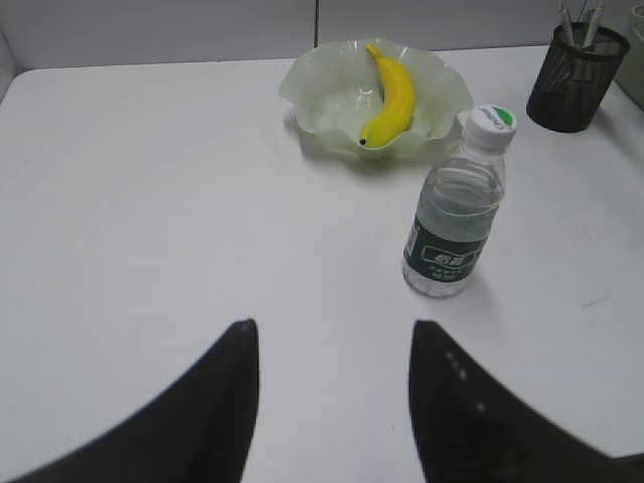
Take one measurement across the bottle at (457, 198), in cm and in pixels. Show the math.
True span ~ 5.3 cm
Endpoints: (424, 186), (494, 213)
Span in the image = sqrt((494 - 424)**2 + (213 - 186)**2) = 75 px
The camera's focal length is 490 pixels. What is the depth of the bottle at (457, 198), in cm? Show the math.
Depth = focal length * true span / span in the image = 490 * 5.3 / 75 = 34.6 cm
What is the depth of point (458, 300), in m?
0.428
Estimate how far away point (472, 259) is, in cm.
39.2
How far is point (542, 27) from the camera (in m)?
0.737
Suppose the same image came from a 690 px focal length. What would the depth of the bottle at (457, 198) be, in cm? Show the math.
Depth = focal length * true span / span in the image = 690 * 5.3 / 75 = 48.8 cm
